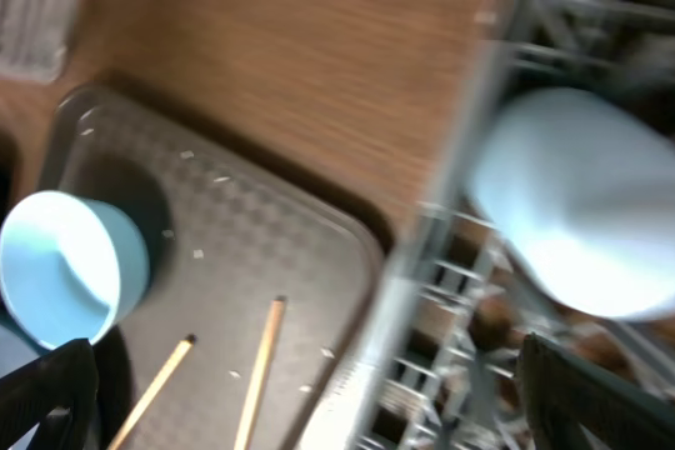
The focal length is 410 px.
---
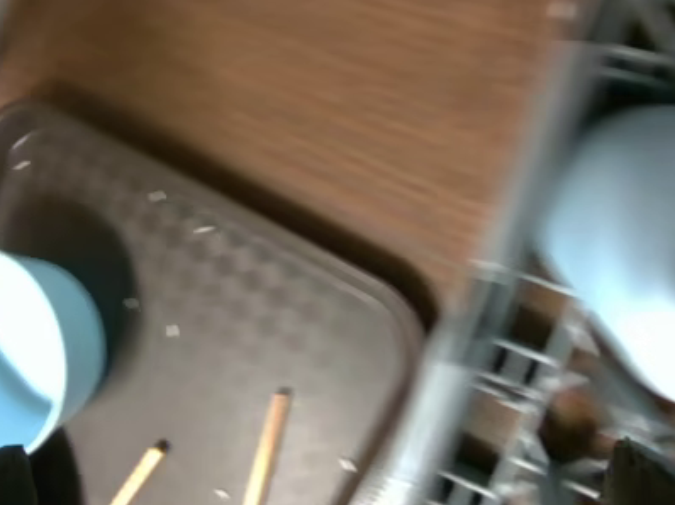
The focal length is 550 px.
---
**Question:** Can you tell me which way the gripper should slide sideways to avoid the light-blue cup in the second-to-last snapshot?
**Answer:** right

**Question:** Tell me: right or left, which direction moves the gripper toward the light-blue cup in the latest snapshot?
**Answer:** left

